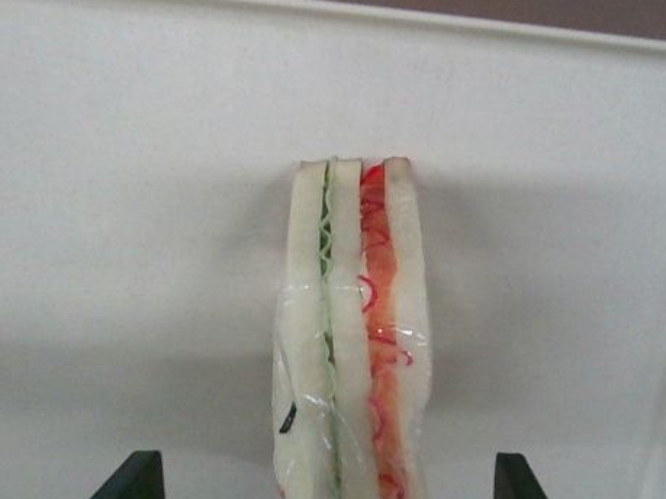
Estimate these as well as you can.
depth separation the point at (x=354, y=482) to the point at (x=531, y=398) (centimeters):
10
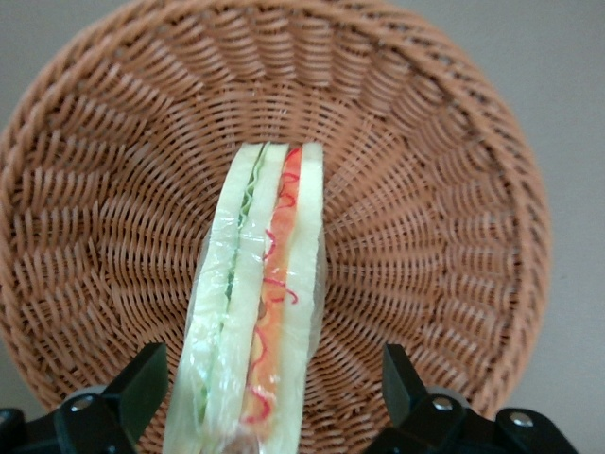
depth separation the point at (x=263, y=252) to the point at (x=47, y=28) (centimeters):
5
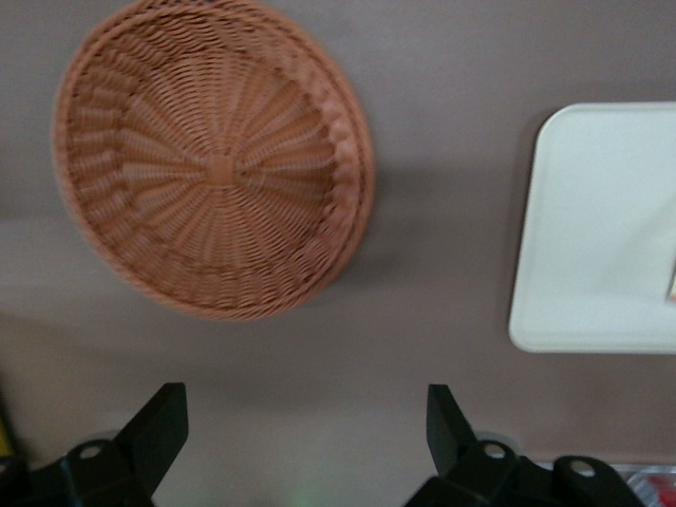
depth separation the point at (x=42, y=483) to the point at (x=51, y=430) (centimeters):
46
